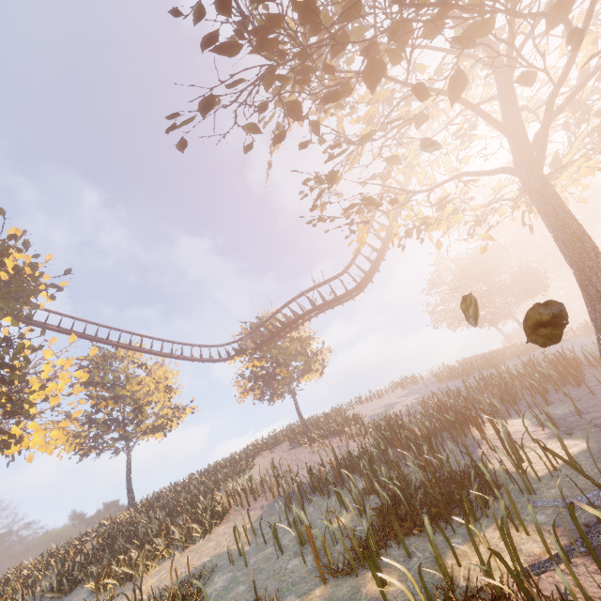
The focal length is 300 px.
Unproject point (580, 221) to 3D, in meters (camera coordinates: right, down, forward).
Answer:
(31.48, -8.91, 33.75)

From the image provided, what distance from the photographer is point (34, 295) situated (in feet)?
66.0

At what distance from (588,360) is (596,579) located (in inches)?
491

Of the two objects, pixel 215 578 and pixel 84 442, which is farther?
pixel 84 442

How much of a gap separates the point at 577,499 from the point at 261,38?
29.6 ft

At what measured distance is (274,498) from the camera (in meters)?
13.4

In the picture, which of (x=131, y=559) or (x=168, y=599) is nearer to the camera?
(x=168, y=599)

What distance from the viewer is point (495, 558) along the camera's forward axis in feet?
13.8

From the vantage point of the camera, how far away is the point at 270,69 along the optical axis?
5.12 metres

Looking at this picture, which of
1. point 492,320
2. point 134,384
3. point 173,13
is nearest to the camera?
point 173,13

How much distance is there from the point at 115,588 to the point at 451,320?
46880 millimetres

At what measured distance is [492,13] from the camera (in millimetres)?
4078

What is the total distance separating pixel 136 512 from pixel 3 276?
18183mm

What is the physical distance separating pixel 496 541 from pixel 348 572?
2706mm

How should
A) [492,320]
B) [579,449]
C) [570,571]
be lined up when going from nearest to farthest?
[570,571] < [579,449] < [492,320]

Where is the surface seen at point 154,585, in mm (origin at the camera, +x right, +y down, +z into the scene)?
(-4639, 9055, 9547)

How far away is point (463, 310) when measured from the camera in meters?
3.40

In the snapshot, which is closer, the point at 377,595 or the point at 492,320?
the point at 377,595

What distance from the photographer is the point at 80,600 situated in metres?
11.1

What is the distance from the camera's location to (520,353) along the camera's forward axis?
28.8 meters

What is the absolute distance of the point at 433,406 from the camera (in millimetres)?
13984

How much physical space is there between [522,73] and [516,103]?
150 centimetres

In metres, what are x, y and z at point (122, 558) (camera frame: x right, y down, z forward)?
(-7.86, 11.39, 13.28)
